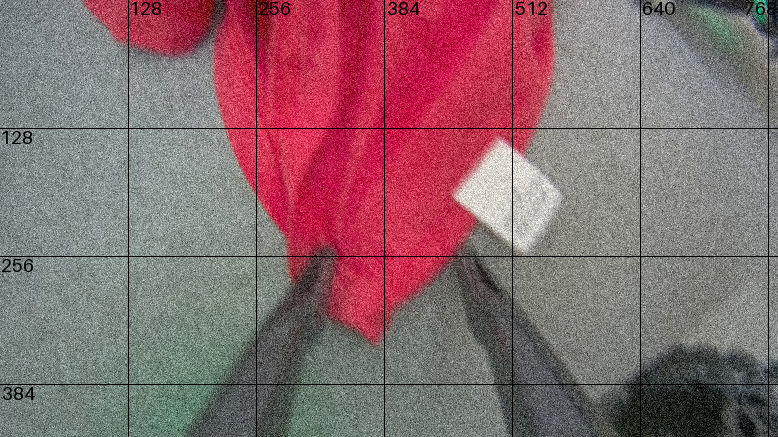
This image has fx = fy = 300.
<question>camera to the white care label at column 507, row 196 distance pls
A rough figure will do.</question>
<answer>Roughly 4 inches.</answer>
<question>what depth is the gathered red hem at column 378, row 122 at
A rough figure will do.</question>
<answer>Roughly 4 inches.</answer>
